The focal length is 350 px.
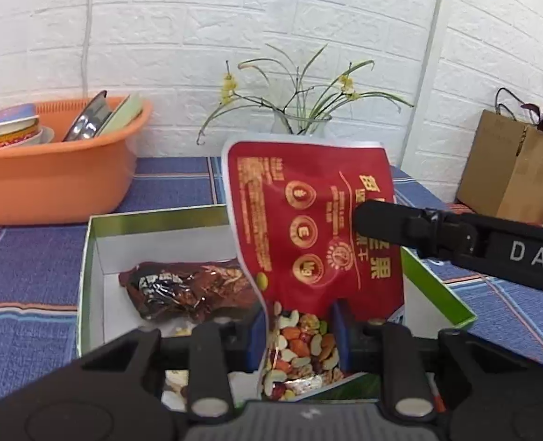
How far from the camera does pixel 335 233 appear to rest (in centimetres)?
16.1

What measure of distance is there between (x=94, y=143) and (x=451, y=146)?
2.512ft

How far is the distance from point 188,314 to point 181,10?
0.494m

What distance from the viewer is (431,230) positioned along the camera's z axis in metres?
0.118

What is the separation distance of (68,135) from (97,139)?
50 mm

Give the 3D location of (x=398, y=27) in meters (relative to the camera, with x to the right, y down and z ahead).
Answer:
(0.243, -0.390, 0.585)

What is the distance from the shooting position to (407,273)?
30.6 cm

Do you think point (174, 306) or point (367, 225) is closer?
point (367, 225)

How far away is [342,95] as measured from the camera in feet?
1.695

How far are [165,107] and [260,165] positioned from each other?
504 millimetres

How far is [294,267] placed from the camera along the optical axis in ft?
0.508

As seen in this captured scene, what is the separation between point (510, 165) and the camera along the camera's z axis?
2.127 feet

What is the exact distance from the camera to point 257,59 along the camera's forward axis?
0.535 metres

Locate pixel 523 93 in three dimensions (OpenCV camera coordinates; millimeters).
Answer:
(669, -353, 714)

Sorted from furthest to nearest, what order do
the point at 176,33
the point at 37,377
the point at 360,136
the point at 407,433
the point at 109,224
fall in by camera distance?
the point at 360,136 → the point at 176,33 → the point at 109,224 → the point at 37,377 → the point at 407,433

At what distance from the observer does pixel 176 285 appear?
11.76 inches

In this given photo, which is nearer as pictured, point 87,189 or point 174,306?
point 174,306

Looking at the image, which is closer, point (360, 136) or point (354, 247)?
point (354, 247)

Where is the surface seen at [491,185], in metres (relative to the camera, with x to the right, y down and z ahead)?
(0.521, -0.086, 0.707)

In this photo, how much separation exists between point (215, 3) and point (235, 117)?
21.8 cm

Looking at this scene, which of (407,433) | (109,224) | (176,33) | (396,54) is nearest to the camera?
(407,433)

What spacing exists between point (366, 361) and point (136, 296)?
0.765ft

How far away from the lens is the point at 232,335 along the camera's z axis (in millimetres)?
101
